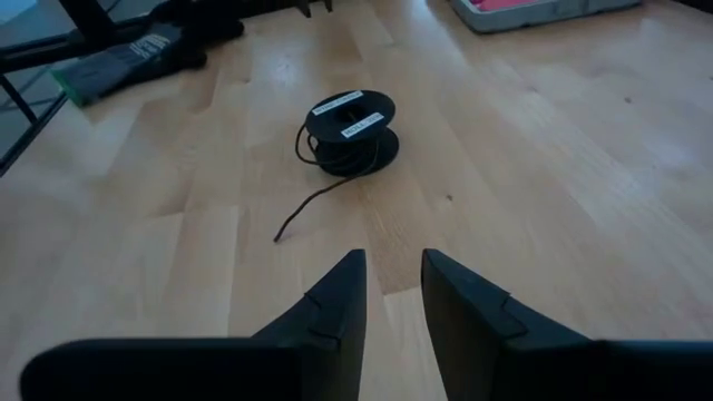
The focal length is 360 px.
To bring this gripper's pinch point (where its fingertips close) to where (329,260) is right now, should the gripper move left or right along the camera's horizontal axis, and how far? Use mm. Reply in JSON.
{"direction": "left", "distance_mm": 29}

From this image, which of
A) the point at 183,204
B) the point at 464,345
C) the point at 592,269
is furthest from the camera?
the point at 183,204

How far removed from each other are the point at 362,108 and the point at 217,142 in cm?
14.6

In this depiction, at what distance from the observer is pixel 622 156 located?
243 millimetres

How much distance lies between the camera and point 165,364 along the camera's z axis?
0.034 metres

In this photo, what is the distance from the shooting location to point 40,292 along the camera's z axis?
236mm

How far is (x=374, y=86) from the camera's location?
1.184ft

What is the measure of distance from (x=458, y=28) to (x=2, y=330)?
0.489 m

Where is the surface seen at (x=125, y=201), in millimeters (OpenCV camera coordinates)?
(-191, -1, 292)

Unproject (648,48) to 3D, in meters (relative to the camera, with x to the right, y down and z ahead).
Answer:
(0.270, -0.144, 0.335)

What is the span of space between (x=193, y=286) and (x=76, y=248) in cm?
11.4

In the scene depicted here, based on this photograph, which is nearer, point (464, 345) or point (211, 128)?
point (464, 345)

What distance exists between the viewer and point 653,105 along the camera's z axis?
10.84 inches

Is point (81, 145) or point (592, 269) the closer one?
point (592, 269)

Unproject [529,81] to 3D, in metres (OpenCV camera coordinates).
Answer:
(0.153, -0.108, 0.324)

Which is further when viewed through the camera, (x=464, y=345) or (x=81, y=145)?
(x=81, y=145)

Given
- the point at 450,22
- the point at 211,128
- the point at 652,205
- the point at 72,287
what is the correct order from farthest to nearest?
the point at 450,22, the point at 211,128, the point at 72,287, the point at 652,205

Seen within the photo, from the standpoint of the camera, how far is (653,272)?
0.600 ft

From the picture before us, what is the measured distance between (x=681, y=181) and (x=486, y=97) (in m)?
0.152

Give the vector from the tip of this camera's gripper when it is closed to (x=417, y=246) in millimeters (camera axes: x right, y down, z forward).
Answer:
(24, 8, 108)

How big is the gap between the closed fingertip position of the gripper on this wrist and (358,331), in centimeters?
3.3

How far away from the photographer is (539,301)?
182 mm

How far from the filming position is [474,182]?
24.7cm

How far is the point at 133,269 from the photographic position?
0.238 metres

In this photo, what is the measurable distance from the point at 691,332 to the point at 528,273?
0.069 meters

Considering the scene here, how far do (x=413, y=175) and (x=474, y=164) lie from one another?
0.044 m

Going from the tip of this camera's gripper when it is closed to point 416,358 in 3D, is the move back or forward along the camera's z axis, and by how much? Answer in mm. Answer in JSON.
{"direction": "forward", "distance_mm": 62}
